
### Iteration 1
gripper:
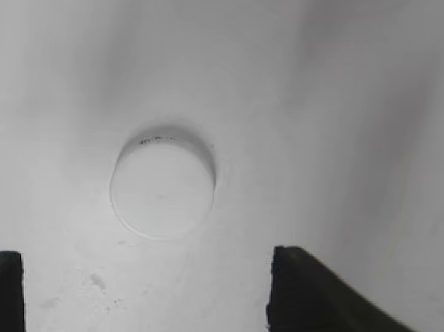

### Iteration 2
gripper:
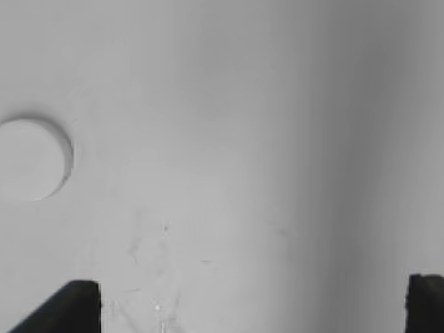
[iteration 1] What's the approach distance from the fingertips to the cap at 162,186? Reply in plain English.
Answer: Close to 7.8 cm.
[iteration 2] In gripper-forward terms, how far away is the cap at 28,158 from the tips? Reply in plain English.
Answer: About 18.1 cm, forward only.
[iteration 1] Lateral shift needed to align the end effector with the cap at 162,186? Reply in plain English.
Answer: For the cap at 162,186: 0.7 cm right.
